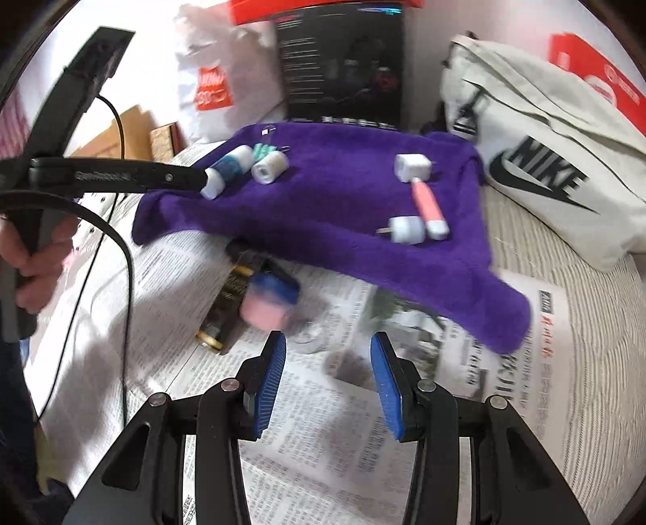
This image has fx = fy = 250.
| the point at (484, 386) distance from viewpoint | 0.124 m |
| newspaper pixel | (343, 444) |
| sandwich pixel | not visible |
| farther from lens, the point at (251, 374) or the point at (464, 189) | the point at (464, 189) |
